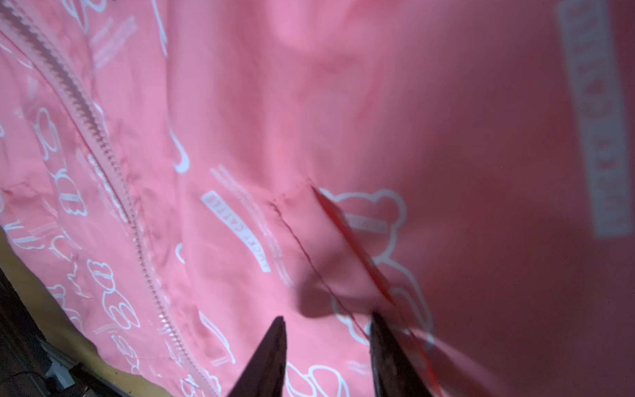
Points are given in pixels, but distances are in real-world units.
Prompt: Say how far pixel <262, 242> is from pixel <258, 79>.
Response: Just about 2.2 inches.

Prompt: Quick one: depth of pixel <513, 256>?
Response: 2.4 inches from the camera.

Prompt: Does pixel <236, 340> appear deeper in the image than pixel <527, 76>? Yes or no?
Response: Yes

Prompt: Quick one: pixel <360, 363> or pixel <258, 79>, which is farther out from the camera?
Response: Pixel <360, 363> is deeper.

